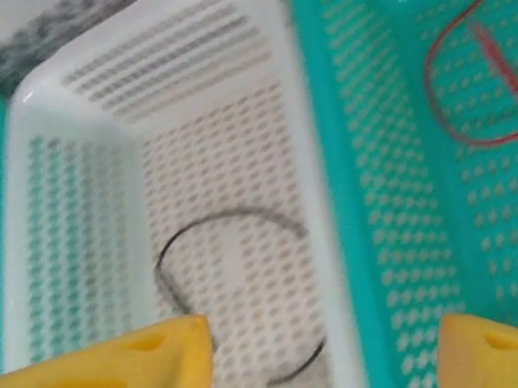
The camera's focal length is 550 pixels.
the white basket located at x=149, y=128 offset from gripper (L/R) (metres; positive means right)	-0.16
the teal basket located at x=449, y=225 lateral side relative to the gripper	right
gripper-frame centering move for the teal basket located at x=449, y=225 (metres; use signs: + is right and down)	0.08, 0.13
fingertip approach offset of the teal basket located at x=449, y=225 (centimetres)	22
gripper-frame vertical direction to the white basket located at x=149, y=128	down
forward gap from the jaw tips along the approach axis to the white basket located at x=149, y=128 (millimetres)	382
